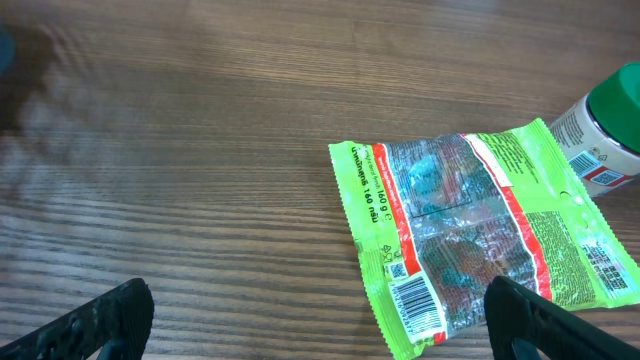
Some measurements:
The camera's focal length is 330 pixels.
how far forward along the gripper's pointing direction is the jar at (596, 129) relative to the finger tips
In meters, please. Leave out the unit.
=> 0.140
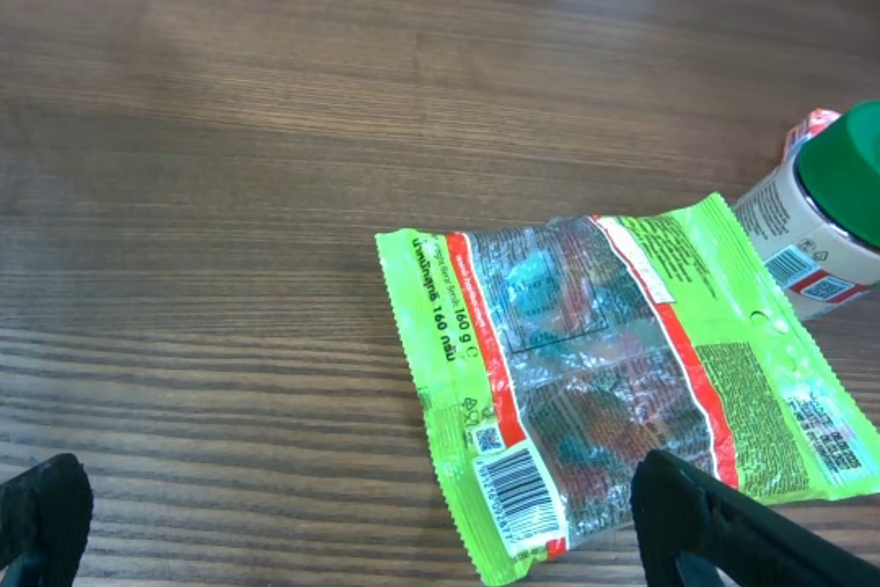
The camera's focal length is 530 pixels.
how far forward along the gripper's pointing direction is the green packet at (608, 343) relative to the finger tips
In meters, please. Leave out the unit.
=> 0.110
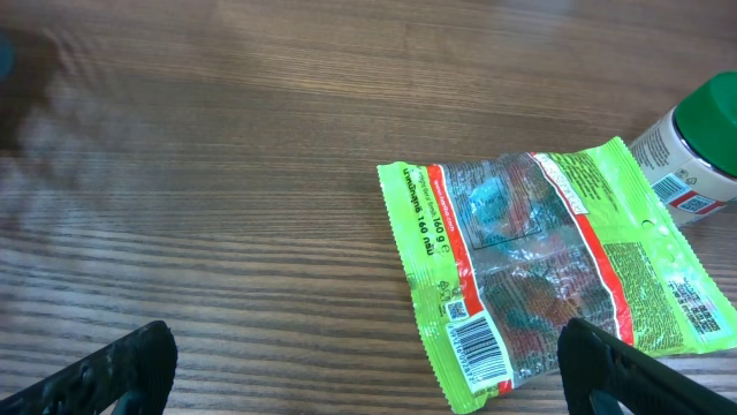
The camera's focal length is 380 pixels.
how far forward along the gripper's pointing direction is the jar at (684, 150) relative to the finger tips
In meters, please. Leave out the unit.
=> 0.140
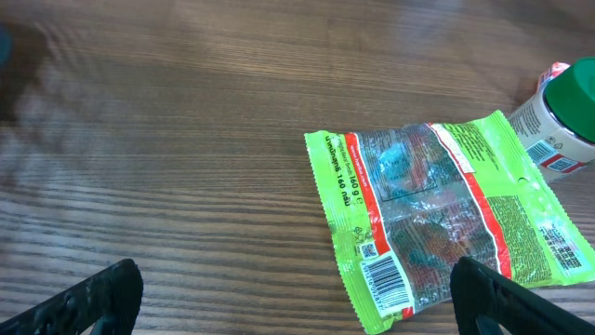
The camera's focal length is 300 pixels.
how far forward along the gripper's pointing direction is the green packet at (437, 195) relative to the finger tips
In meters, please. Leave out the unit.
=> 0.110
